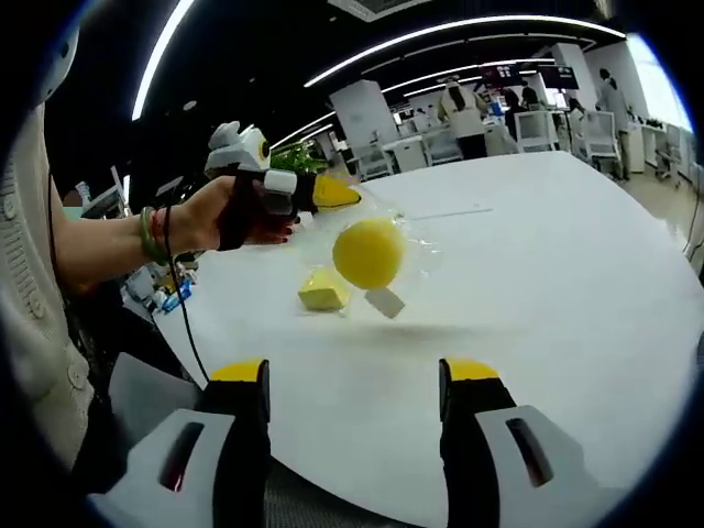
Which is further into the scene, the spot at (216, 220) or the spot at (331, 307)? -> The spot at (331, 307)
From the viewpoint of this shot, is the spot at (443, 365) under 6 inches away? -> Yes
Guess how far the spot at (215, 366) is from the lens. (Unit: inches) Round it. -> 14 inches
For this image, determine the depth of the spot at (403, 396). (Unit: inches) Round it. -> 8 inches
